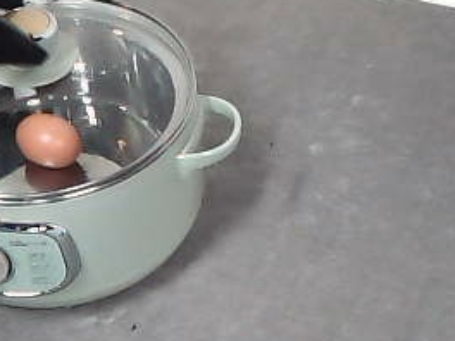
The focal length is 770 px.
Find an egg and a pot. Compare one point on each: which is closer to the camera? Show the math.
Egg: pixel (47, 138), depth ~ 61.0 cm
Pot: pixel (28, 235), depth ~ 51.7 cm
Depths: 51.7 < 61.0
Closer: pot
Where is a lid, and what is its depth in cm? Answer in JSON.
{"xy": [116, 74], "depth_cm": 63.8}
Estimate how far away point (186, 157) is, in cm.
54.8
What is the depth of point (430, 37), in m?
0.822
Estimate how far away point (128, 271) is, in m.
0.575
